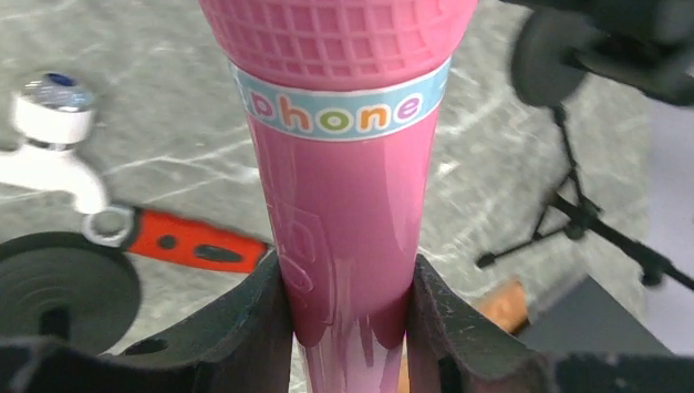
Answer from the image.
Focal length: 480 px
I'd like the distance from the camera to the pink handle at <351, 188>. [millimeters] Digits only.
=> 78
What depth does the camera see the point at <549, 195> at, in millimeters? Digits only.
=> 539
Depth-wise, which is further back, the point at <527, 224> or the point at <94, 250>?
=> point at <527, 224>
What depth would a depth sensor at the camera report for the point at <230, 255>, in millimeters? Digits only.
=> 381
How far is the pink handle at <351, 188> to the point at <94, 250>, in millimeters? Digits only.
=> 311
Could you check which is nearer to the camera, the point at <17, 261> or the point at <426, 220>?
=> point at <17, 261>
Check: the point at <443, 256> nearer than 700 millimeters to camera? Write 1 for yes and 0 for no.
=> 1
